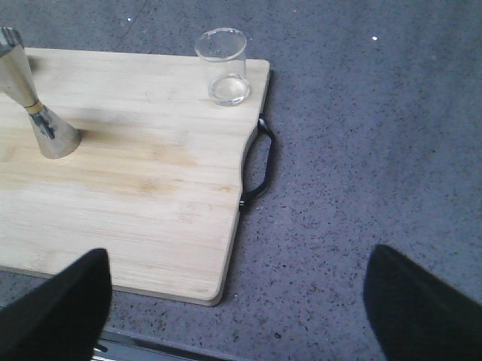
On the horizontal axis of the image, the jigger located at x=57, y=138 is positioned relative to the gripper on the left.
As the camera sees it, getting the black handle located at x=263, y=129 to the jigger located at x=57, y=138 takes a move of 196mm left, 11mm down and 20mm back.
